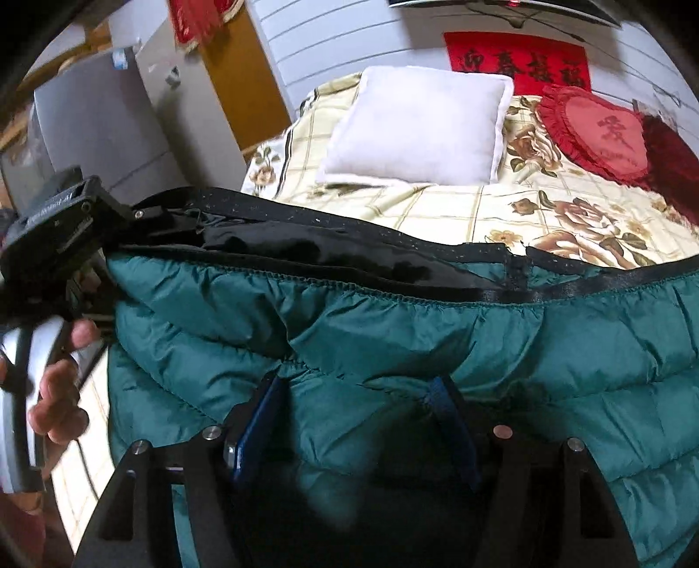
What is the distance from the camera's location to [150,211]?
0.104m

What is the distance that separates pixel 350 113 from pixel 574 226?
0.544 metres

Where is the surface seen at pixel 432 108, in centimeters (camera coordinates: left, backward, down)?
(-17.0, -43.0, -42.3)

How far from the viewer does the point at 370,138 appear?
19.32 inches

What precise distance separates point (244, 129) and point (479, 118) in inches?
39.78

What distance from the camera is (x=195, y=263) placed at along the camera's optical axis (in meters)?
0.113

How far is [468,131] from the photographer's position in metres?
0.419

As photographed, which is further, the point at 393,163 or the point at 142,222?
the point at 393,163

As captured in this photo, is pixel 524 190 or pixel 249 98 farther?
pixel 249 98

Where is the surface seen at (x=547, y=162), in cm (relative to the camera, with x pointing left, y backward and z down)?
(-52.0, -49.3, -39.3)

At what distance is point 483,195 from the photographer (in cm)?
38.5

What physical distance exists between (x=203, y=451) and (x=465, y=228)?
1.192ft

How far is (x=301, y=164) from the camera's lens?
67.8 centimetres

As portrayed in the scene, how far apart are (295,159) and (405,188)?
40.1 centimetres

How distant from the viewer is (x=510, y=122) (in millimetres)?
520

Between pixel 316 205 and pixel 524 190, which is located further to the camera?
pixel 316 205

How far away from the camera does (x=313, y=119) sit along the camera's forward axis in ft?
2.035
